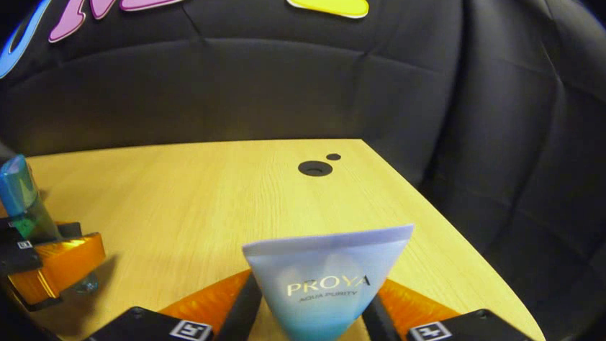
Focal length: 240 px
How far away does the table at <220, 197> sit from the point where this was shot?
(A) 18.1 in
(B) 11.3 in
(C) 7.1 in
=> B
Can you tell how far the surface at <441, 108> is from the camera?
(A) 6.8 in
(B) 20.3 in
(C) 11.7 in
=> B
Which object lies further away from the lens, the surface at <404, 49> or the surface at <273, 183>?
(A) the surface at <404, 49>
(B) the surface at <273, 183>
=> A
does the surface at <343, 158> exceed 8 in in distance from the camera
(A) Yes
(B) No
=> A
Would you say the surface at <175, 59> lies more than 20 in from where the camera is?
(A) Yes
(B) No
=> B
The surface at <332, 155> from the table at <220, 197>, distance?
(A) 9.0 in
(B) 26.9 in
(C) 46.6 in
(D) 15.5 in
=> A
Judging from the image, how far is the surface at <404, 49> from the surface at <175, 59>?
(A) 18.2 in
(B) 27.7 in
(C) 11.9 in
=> A
